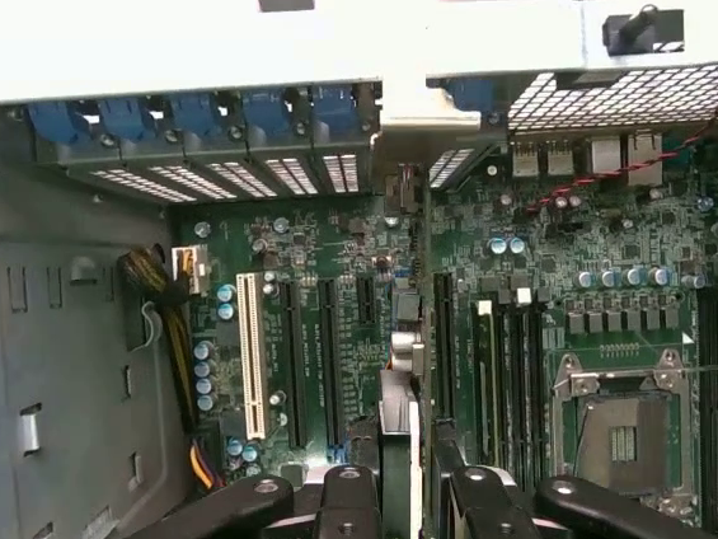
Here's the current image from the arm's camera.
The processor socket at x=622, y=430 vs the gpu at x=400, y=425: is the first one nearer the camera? No.
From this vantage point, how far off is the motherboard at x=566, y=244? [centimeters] 26.6
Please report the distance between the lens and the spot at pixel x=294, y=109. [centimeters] 15.7
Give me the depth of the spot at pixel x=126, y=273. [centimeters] 20.0
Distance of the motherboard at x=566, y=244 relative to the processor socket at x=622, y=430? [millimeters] 106
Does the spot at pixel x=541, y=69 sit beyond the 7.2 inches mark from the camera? No.
